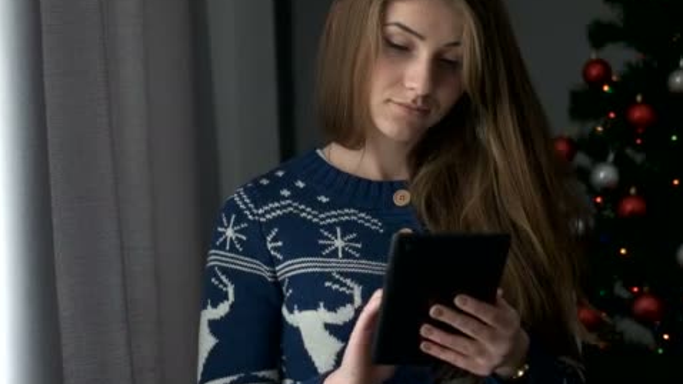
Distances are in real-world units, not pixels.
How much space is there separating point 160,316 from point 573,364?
0.82m

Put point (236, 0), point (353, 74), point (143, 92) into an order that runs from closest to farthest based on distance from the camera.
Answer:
point (353, 74) < point (143, 92) < point (236, 0)

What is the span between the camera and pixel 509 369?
1375 millimetres

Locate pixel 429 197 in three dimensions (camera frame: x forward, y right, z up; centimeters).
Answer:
(151, 12, -1)

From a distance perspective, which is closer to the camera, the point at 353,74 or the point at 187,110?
the point at 353,74

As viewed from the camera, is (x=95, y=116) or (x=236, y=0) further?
(x=236, y=0)

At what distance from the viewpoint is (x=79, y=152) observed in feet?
5.48

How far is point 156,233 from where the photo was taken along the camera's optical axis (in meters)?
2.04

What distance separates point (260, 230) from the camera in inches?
58.0

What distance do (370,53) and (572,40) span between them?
223 centimetres

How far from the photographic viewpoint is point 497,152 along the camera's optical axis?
1.51 metres

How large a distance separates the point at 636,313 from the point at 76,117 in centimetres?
144

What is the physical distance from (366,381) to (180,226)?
91 centimetres

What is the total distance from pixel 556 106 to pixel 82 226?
7.24ft

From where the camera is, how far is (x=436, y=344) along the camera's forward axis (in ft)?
4.27

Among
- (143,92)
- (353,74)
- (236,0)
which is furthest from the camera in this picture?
(236,0)

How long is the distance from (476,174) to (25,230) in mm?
649

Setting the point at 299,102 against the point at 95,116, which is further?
the point at 299,102

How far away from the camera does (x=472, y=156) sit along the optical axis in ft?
5.12

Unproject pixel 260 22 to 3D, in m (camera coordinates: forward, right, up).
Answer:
(2.68, -0.20, 0.41)

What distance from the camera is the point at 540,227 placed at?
4.88 feet

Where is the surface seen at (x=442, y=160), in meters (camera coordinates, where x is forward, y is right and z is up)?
(1.55, 0.14, 0.04)

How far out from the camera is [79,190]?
1661 mm
